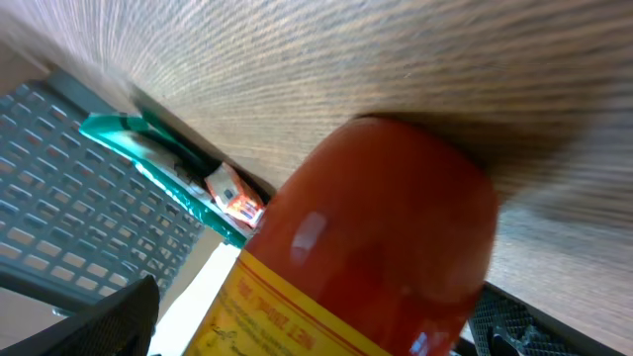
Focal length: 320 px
camera to pixel <90, 75> distance pls
Report lengths in cm. Digits only. 33
Which is closest to the camera between pixel <420, 303> and pixel <259, 209>? pixel <420, 303>
Nearer to camera: pixel <132, 327>, or pixel <239, 67>? pixel <132, 327>
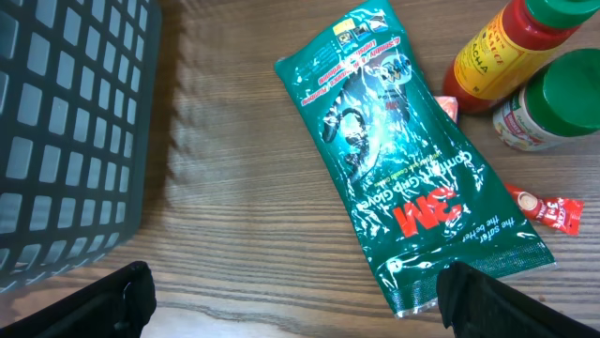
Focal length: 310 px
camera to pixel <232, 223> distance pls
Report lengths in cm. Digits only. 34
Which is closest to the camera between pixel <55, 18> and pixel <134, 242>? pixel <55, 18>
Nearer to camera: pixel <68, 19>, or pixel <422, 87>? pixel <68, 19>
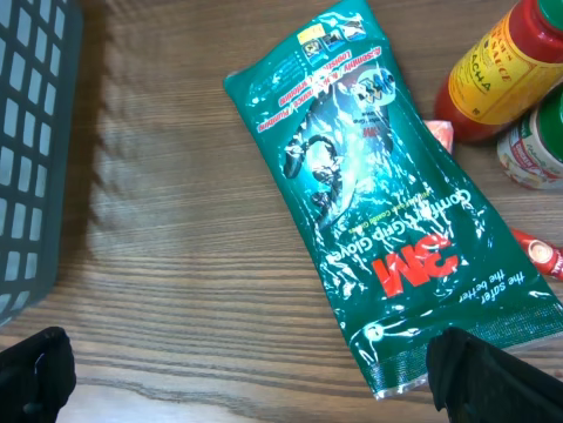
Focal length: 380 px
camera to pixel <409, 175> distance pls
Report lengths in cm. Digits only. 29
Which is closest to the camera between pixel <236, 253> and pixel <468, 235>? pixel <468, 235>
Nearer to camera: pixel <230, 132>, or pixel <0, 27>? pixel <0, 27>
